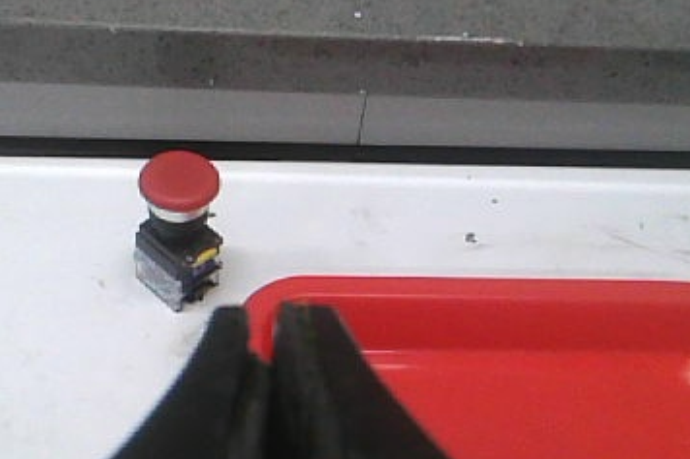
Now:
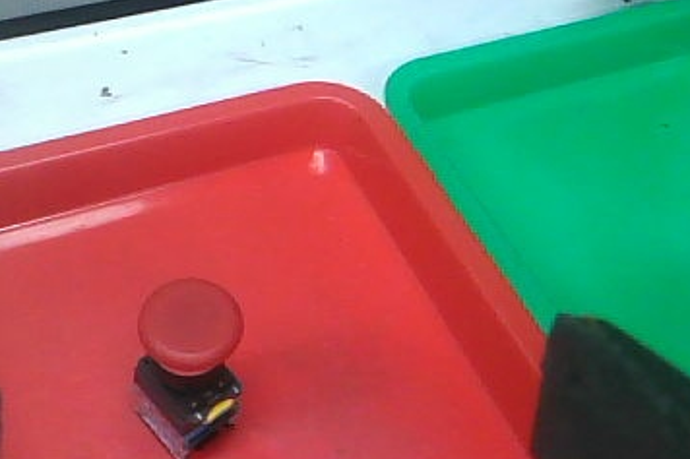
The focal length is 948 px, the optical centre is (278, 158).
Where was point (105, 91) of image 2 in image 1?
[470, 237]
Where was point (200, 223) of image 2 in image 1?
[551, 402]
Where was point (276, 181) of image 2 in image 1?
[639, 378]
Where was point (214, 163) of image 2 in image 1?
[575, 342]
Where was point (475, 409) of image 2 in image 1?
out of view
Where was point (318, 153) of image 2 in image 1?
out of view
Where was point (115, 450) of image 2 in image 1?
out of view
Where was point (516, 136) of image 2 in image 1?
out of view
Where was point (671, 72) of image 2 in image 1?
out of view
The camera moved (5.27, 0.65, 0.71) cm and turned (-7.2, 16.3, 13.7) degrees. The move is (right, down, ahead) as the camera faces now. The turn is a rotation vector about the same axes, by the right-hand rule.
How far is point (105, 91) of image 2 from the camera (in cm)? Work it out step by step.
In image 1: (470, 237)
Lens distortion: small
Without the rotation = (470, 237) rotated by (7.2, -16.3, -13.7) degrees = (198, 103)
Parallax in x = 198 - 105 = 93 px
Pixels from centre = 198 - 278 = -80 px
Depth = (focal length × move right - pixels from centre × move ahead) / parallax = (948 × 5.27 - (-80) × 0.71) / 93 = (4995.96 - (-56.8)) / 93 = 5052.76 / 93 = 54.3 cm
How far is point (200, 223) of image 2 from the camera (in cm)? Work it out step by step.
In image 1: (551, 402)
Lens distortion: small
Without the rotation = (551, 402) rotated by (7.2, -16.3, -13.7) degrees = (306, 235)
Parallax in x = 306 - 200 = 106 px
Pixels from centre = 306 - 278 = 28 px
Depth = (focal length × move right - pixels from centre × move ahead) / parallax = (948 × 5.27 - 28 × 0.71) / 106 = (4995.96 - 19.88) / 106 = 4976.08 / 106 = 46.9 cm
